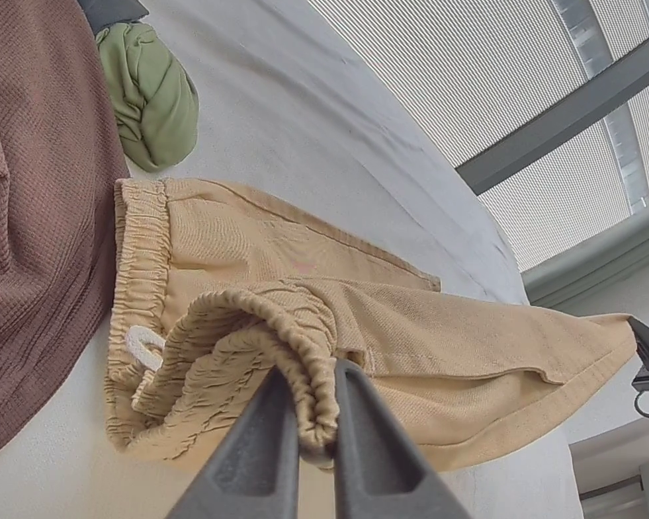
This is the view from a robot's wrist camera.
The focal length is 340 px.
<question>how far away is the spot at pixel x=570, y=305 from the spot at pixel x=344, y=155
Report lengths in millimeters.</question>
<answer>Roughly 1951 mm.</answer>
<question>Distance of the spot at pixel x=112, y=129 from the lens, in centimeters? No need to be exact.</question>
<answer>Roughly 20 cm.</answer>
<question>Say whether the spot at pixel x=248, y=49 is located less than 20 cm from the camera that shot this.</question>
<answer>No.</answer>
